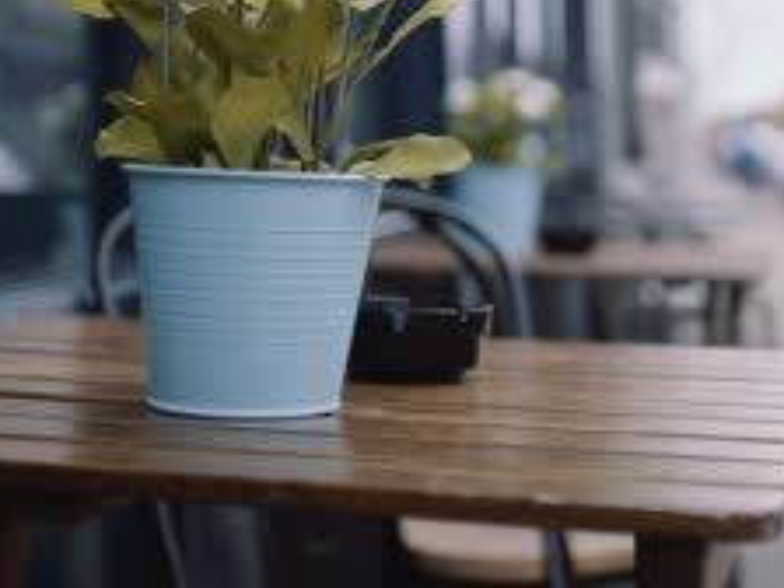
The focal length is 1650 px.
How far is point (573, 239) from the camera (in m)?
3.861
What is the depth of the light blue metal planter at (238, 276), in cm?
144.0
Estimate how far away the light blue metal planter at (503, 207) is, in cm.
384.0
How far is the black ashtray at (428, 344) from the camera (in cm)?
170.6
